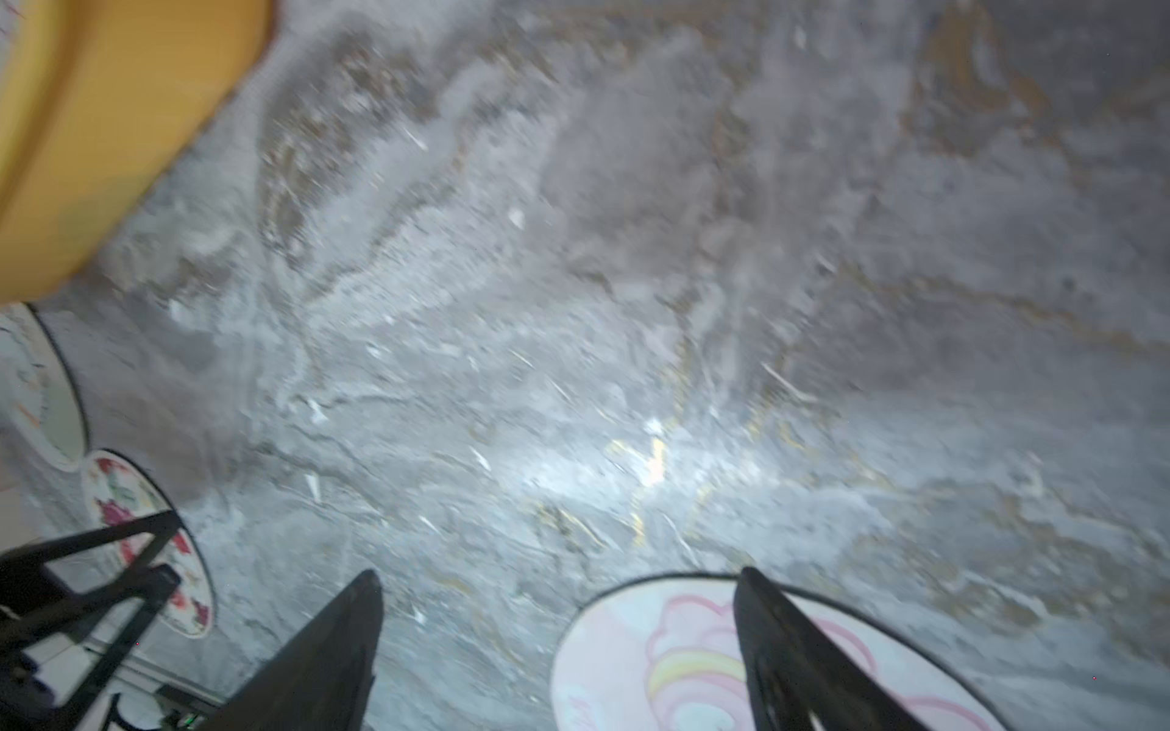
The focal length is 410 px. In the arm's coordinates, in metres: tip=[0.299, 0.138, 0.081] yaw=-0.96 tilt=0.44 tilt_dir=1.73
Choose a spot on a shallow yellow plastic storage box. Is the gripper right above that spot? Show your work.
Shallow yellow plastic storage box: pixel (119, 72)
Going straight down, the gripper lands at: (639, 454)
Error right in the picture ≈ -0.176 m
Error up in the picture ≈ 0.126 m
Picture right, in the arm's axes = (cos(yaw), sin(yaw)) = (cos(-0.96), sin(-0.96)) = (0.574, -0.819)
Picture up, in the arm's axes = (-sin(yaw), cos(yaw)) = (0.819, 0.574)
Move = error right × picture right + error up × picture up = -0.176 × (0.574, -0.819) + 0.126 × (0.819, 0.574) = (0.002, 0.216) m
Goal = tip + move = (0.299, 0.138) + (0.002, 0.216) = (0.301, 0.354) m
Distance to move = √(0.002² + 0.216²) = 0.216 m
Lined up (within 0.02 m)? 0.216 ≥ 0.02, so no
